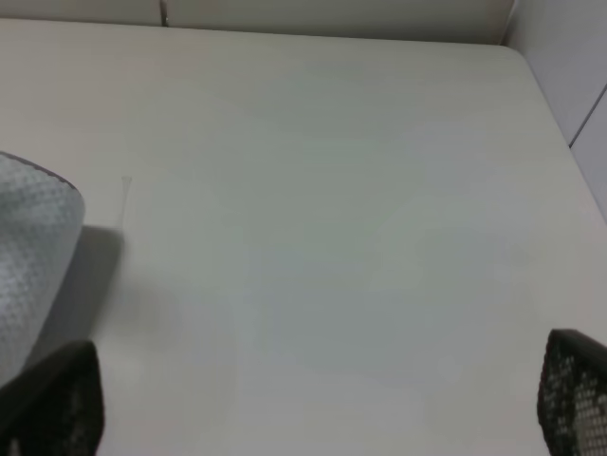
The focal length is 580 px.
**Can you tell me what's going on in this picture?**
The camera looks across a smooth, mostly empty white surface. A light grey, textured, soft-looking item is partly in view at the left edge, casting a shadow beside it. Two dark gripper fingers show in the bottom corners.

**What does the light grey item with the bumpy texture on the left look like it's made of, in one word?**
Fabric

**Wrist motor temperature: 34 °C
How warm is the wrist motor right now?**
34 °C

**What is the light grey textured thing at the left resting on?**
A smooth white surface

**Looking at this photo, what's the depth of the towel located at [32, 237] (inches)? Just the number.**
15.0

